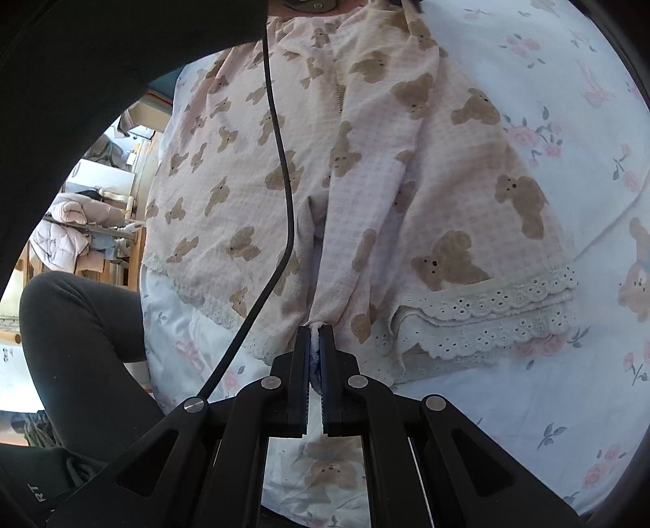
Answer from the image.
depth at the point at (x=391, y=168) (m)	0.143
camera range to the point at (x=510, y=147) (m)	0.115
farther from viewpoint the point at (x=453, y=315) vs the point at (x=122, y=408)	point at (x=122, y=408)
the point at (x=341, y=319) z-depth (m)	0.136
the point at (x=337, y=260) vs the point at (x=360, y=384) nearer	point at (x=360, y=384)
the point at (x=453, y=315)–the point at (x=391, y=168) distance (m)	0.096
